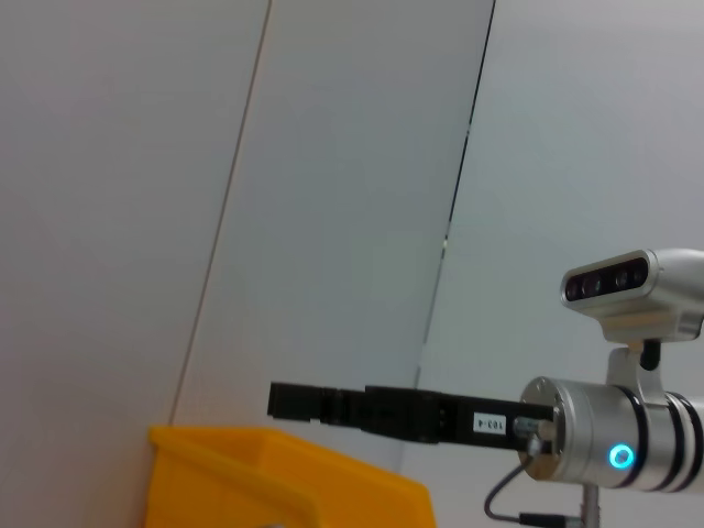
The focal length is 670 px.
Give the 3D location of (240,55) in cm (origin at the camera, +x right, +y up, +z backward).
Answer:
(-8.7, 17.7, -56.3)

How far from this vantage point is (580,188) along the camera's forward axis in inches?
32.71

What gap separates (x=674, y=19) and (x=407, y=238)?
1.336 feet

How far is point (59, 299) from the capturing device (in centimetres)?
46.2

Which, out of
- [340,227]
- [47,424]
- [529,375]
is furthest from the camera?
[529,375]

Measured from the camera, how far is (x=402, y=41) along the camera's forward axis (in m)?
0.745

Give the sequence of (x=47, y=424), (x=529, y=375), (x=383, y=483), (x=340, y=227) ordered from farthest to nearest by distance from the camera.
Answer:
1. (x=529, y=375)
2. (x=340, y=227)
3. (x=383, y=483)
4. (x=47, y=424)

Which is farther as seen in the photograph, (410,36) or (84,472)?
(410,36)

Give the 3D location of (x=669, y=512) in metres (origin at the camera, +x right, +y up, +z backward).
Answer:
(0.357, -0.271, -0.744)

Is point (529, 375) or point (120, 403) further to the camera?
point (529, 375)

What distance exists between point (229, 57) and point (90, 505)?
0.366 metres

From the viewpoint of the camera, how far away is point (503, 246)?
2.843 ft

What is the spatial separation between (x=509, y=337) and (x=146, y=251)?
1.652ft

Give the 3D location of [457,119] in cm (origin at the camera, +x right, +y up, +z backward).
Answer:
(14.6, 19.3, -87.7)

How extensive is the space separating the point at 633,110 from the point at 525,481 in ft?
1.531

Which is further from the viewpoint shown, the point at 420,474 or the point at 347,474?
the point at 420,474

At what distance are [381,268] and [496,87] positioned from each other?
1.020 feet

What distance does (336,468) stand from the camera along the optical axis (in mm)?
599

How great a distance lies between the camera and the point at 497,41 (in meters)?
0.901

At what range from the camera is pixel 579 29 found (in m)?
0.851

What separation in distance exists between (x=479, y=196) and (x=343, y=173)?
264 mm

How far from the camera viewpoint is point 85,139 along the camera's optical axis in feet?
1.515

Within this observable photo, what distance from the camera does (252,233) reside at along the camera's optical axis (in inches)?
23.64
